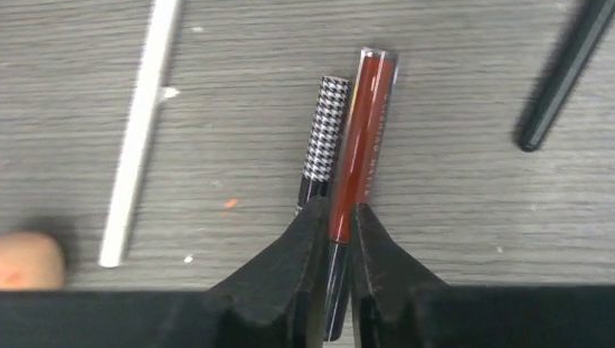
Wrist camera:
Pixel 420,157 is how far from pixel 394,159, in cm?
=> ~0.9 cm
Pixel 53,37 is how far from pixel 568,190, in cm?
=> ~19.2 cm
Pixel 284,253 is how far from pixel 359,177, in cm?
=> ~6.3 cm
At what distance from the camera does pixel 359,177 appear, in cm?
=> ~15.9 cm
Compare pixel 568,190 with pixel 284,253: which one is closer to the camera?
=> pixel 284,253
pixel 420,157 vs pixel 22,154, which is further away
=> pixel 22,154
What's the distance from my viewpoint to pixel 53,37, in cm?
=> ~18.2 cm
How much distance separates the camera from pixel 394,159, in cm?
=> ~16.8 cm
